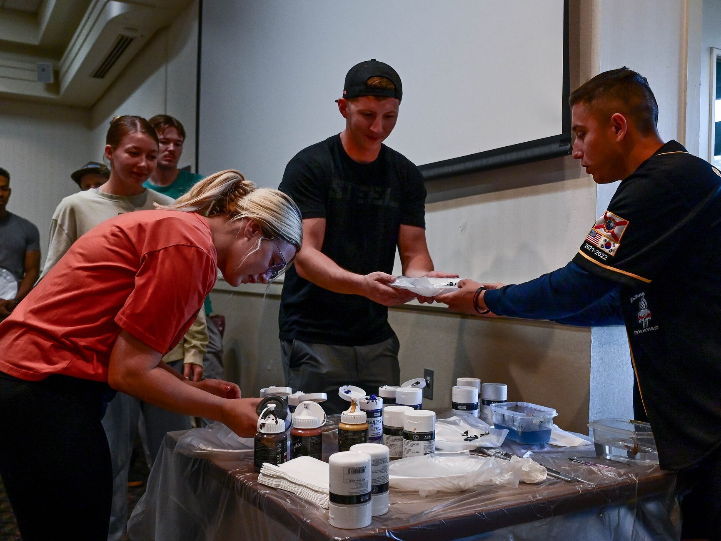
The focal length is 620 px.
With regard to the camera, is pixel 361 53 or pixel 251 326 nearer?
pixel 361 53

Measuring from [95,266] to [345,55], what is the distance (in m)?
2.24

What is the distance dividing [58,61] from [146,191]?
715 centimetres

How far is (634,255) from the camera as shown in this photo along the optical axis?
1286 millimetres

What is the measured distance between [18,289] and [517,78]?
11.4 ft

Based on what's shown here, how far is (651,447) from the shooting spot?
1424 millimetres

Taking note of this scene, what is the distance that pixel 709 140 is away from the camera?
213cm

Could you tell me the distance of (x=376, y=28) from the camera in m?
2.87

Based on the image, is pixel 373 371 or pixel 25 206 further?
pixel 25 206

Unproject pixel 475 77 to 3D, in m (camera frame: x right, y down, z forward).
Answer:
(0.43, -0.72, 2.31)

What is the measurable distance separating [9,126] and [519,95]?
8.35 metres

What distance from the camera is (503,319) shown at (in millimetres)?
2229

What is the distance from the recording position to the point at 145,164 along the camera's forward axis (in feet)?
7.25

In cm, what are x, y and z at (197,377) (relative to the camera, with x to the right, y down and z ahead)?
(-64, 42, 242)

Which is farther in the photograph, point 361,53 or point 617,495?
point 361,53

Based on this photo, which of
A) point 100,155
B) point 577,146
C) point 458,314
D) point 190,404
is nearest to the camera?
point 190,404

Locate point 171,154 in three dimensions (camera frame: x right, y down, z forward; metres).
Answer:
(-0.96, -0.59, 3.13)

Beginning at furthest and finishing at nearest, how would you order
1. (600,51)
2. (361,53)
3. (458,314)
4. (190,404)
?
(361,53) → (458,314) → (600,51) → (190,404)

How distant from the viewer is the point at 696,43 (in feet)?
6.83

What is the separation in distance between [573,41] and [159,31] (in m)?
4.93

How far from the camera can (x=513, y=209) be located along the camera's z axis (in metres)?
2.21

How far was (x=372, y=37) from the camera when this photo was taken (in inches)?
115

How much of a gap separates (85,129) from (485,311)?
8722 mm
